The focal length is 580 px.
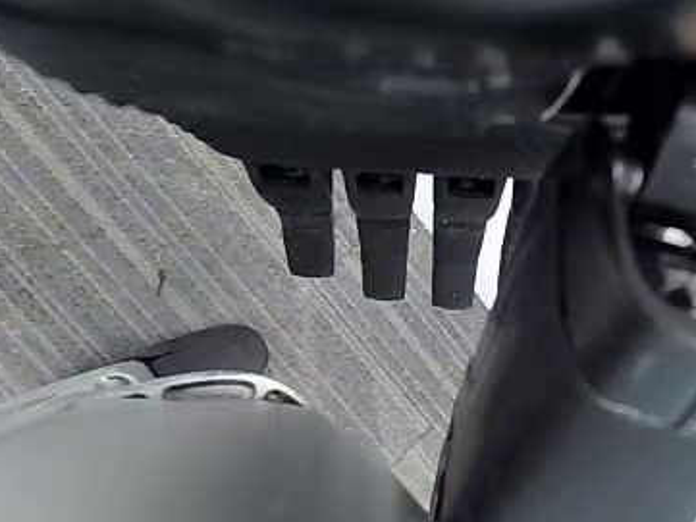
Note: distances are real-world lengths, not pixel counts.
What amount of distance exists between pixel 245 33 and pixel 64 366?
0.62 meters

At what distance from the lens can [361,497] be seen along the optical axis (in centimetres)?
8.9

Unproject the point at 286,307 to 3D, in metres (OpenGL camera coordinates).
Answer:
(-0.062, -0.049, -0.621)

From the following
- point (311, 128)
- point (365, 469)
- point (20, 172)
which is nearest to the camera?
point (311, 128)

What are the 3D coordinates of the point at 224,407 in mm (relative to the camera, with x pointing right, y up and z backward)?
(-23, -28, -112)

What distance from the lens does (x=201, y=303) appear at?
0.61 metres

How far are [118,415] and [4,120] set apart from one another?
59.6 centimetres

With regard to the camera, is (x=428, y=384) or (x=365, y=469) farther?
(x=428, y=384)

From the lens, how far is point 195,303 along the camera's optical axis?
23.92 inches

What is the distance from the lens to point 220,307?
61.1cm

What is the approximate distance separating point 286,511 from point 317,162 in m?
0.05

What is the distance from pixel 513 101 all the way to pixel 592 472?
0.131 feet

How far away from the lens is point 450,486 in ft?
0.24

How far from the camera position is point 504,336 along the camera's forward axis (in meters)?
0.06

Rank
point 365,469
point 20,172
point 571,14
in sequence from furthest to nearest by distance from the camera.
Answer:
point 20,172, point 365,469, point 571,14

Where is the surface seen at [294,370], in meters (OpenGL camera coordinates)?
(-0.054, -0.114, -0.609)

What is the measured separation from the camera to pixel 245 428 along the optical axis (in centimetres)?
10.4

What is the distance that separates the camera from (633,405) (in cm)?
5.0

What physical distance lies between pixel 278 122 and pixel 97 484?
59 mm

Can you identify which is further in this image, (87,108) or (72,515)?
(87,108)

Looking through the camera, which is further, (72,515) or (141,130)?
(141,130)

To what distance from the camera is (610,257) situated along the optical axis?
0.05 m

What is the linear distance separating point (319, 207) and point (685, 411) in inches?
3.40
